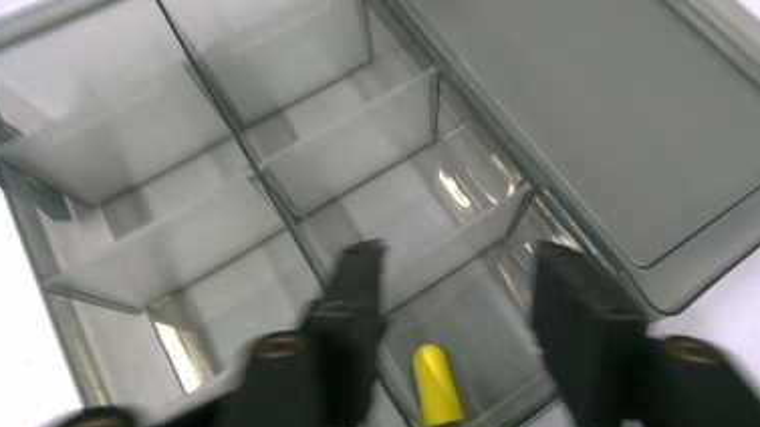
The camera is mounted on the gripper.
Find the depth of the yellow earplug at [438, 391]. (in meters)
About 0.132 meters.
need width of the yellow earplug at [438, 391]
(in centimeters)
About 1.1 centimeters.
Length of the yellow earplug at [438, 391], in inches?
About 0.9 inches.
